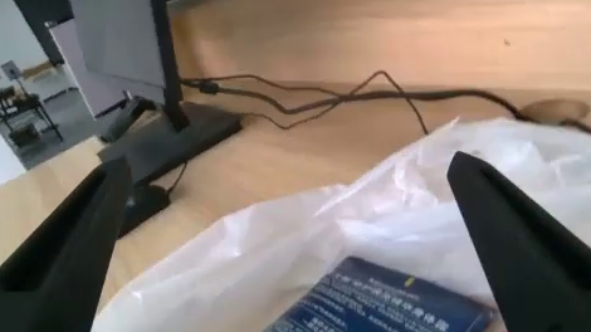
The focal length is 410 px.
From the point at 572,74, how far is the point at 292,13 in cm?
31.0

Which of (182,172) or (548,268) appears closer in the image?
(548,268)

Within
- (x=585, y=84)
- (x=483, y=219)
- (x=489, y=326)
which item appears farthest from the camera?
(x=585, y=84)

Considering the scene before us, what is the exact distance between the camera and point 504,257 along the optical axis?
0.315 ft

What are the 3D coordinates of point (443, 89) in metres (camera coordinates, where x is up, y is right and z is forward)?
(0.076, 0.147, 0.425)

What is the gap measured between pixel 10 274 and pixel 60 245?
0.012 m

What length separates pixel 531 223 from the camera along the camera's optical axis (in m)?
0.094

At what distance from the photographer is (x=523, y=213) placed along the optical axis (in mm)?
97

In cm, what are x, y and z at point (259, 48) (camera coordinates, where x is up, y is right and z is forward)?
(17.5, -5.5, 61.4)

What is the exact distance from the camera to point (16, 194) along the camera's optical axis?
0.631 metres

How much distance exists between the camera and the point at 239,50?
65.2 centimetres

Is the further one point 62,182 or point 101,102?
point 101,102

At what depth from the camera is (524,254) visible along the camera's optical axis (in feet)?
0.288

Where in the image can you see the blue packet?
(372,328)

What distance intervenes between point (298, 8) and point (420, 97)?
0.616ft

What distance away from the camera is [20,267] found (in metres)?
0.072

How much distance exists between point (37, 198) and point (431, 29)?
1.868 ft

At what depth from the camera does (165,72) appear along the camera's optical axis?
1.169 feet
